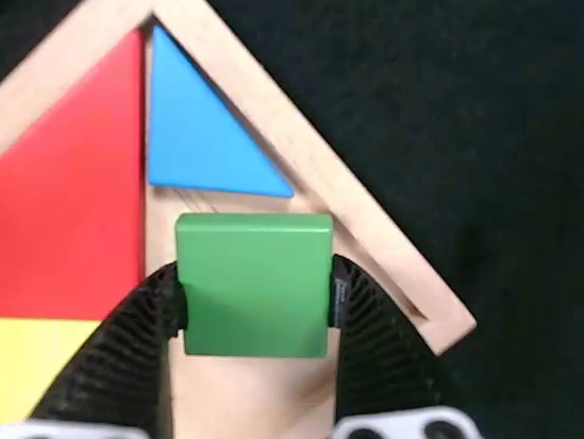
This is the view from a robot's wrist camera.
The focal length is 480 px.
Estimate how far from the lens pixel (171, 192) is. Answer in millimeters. 137 mm
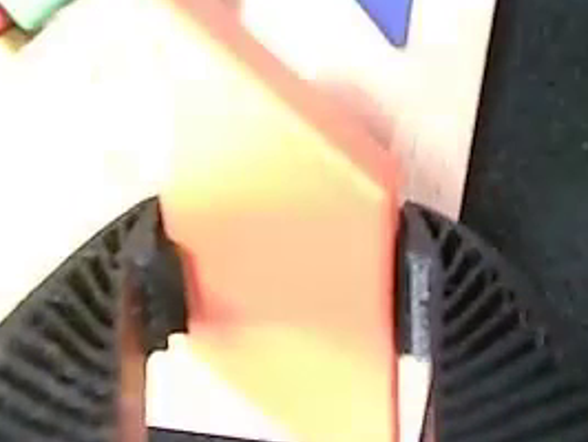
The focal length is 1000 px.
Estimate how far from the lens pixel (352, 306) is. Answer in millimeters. 120 mm
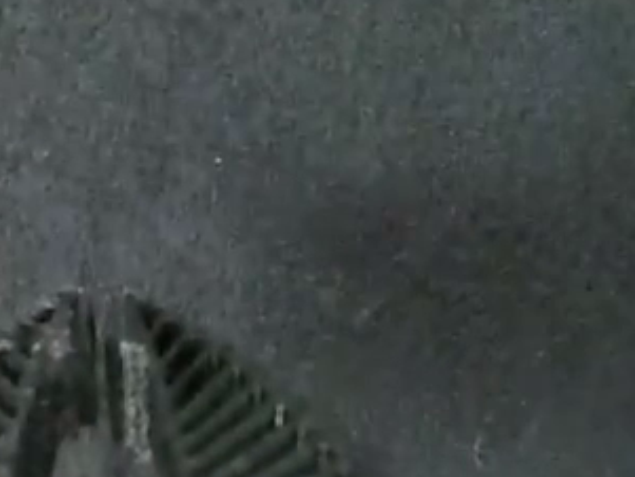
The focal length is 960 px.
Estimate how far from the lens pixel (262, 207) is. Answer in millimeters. 169 mm
